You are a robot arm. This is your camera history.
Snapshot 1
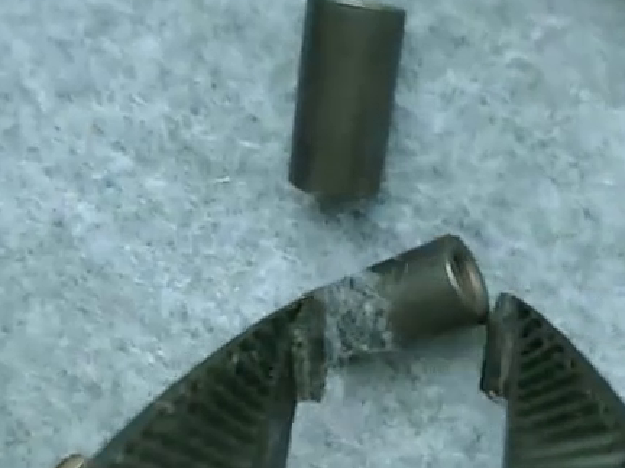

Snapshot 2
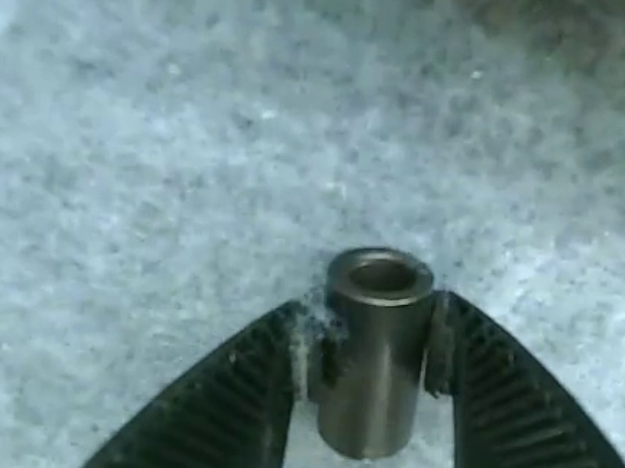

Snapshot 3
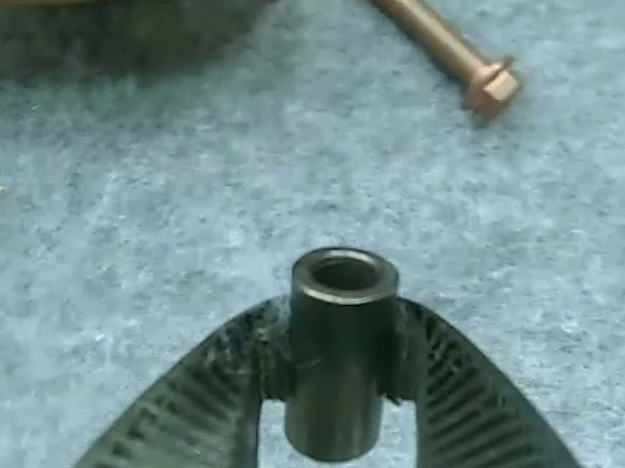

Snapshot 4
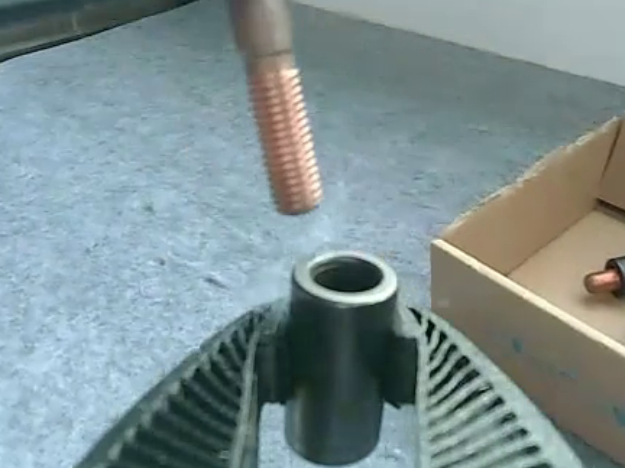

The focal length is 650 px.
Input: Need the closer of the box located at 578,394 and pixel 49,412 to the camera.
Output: The box located at 578,394
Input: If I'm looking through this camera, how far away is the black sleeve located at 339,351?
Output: ~11.0 centimeters
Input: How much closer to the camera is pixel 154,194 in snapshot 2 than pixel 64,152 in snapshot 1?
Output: 3.8 centimeters
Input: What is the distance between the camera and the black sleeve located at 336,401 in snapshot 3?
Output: ~11.4 centimeters
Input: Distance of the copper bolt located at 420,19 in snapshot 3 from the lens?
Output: ~18.4 centimeters
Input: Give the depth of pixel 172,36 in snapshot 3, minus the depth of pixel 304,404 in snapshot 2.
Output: 8.1 centimeters
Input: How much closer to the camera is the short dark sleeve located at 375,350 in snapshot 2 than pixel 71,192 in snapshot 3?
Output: 11.9 centimeters
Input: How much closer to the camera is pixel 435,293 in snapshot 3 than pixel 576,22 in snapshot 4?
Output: 27.0 centimeters
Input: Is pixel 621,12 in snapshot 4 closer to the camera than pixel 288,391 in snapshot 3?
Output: Nope
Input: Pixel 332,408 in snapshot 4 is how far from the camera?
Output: ~11.6 centimeters
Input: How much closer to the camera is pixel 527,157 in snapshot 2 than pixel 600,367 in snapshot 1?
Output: 2.1 centimeters
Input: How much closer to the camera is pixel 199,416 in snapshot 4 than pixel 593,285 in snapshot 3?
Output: 9.4 centimeters
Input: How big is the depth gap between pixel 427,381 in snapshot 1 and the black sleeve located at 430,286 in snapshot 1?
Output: ~2.4 centimeters
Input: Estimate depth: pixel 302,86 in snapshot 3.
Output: ~20.4 centimeters
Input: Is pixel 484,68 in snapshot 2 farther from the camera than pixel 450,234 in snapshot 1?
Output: Nope
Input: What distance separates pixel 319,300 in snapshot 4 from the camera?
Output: ~10.7 centimeters
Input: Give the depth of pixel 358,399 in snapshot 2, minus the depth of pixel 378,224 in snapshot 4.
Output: -24.7 centimeters
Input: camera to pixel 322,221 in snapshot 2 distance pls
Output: ~11.2 centimeters
